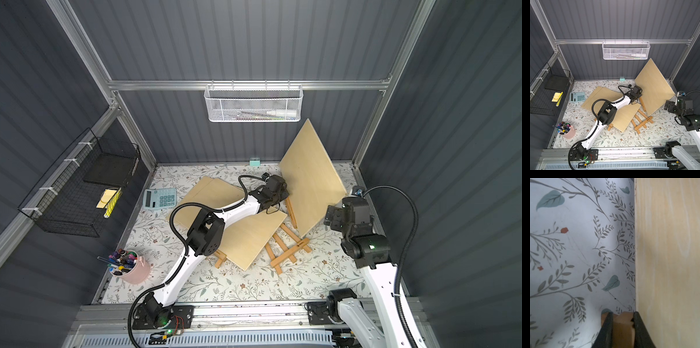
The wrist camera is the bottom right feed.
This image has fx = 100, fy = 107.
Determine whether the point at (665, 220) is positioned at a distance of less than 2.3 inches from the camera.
No
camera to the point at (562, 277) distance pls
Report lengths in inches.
4.2 inches
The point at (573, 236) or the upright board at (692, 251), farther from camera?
The point at (573, 236)
